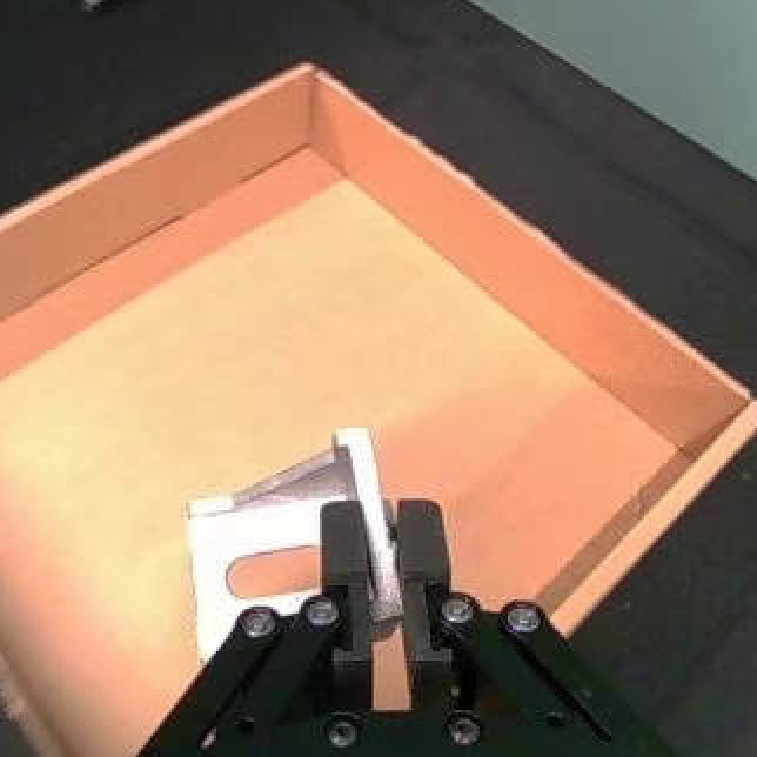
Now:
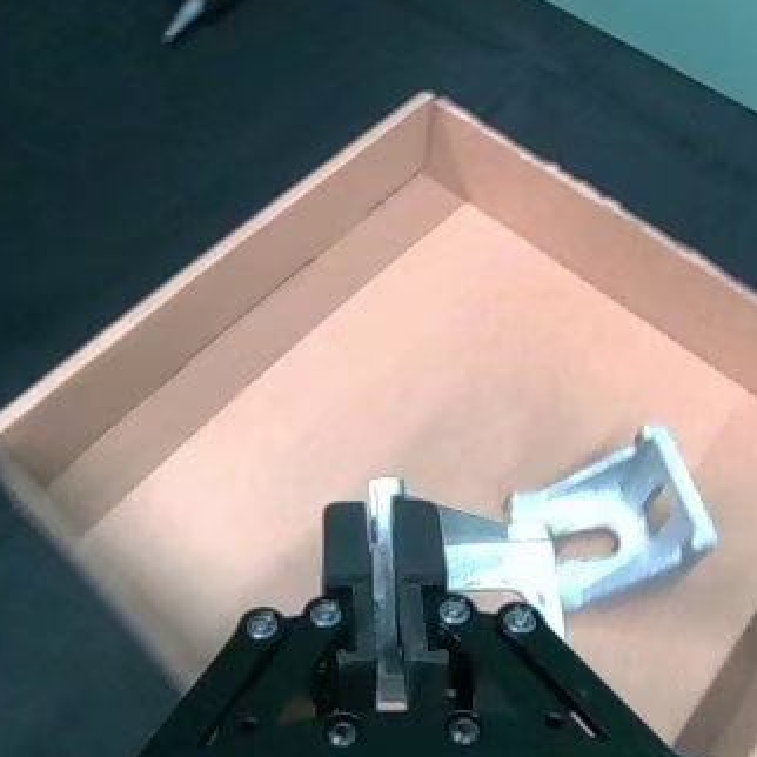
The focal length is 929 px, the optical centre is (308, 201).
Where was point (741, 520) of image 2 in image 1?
[553, 498]
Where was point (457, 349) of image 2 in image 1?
[302, 311]
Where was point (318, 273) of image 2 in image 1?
[183, 230]
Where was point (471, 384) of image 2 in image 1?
[309, 345]
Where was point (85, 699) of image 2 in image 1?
out of view
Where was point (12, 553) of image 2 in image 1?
out of view
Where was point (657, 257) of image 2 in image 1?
[505, 234]
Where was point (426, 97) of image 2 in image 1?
[306, 68]
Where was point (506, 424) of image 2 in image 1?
[335, 385]
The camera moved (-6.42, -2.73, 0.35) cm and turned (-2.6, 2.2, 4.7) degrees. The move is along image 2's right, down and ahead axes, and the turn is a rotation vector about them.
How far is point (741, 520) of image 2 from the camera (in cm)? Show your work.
Same point in image 1: (553, 498)
Lens distortion: small
Corrected for the turn = (553, 498) rotated by (2.6, -2.2, -4.7) degrees = (534, 431)
Disparity in x = 534 − 741 = -207 px
Pixels from centre = 534 − 308 = 226 px
Depth = (focal length × move right − pixels from centre × move ahead) ÷ disparity = (929 × (-6.42) − 226 × 0.35) ÷ (-207) = (-5964.18 − 79.1) ÷ (-207) = -6043.28 ÷ (-207) = 29.2 cm
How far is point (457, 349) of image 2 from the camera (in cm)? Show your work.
Same point in image 1: (302, 311)
Lens distortion: small
Corrected for the turn = (302, 311) rotated by (2.6, -2.2, -4.7) degrees = (274, 270)
Disparity in x = 274 − 457 = -183 px
Pixels from centre = 274 − 308 = -34 px
Depth = (focal length × move right − pixels from centre × move ahead) ÷ disparity = (929 × (-6.42) − (-34) × 0.35) ÷ (-183) = (-5964.18 − (-11.9)) ÷ (-183) = -5952.28 ÷ (-183) = 32.5 cm
